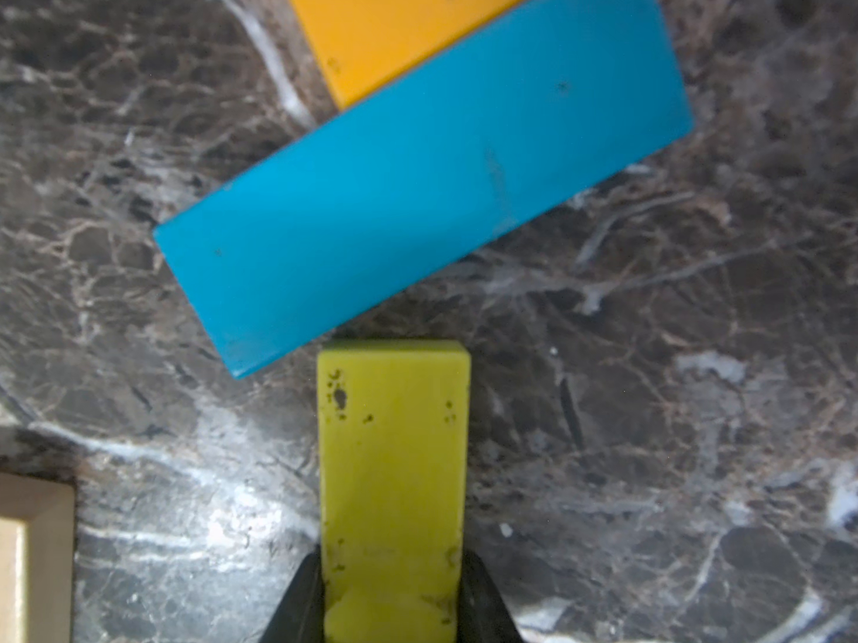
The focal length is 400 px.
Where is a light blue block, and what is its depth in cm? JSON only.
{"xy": [552, 98], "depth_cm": 6.6}
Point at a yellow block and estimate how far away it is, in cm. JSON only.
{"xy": [392, 388], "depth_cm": 7.2}
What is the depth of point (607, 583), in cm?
9.7
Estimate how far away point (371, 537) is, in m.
0.077
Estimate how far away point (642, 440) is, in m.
0.091
